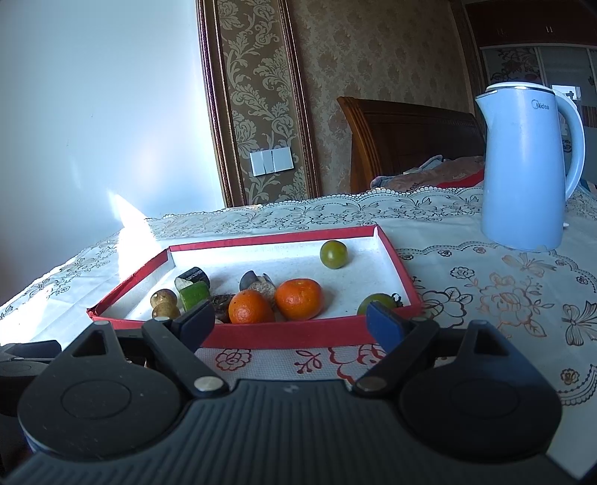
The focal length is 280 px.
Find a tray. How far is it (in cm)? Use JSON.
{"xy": [283, 336], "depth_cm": 20.3}
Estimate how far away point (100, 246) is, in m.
0.58
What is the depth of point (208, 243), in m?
0.40
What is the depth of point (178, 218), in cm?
73.5
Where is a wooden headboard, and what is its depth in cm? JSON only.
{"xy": [411, 137], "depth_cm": 138.8}
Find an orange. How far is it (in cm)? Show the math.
Pixel: (299, 299)
Edge pixels: (274, 301), (324, 298)
Size in pixels = √((324 − 274)² + (301 − 298)²) = 50 px
Physical size ≈ 4.4 cm
Distance = focal length × physical size ÷ size in pixels = 280 × 4.4 ÷ 50 = 24.6 cm
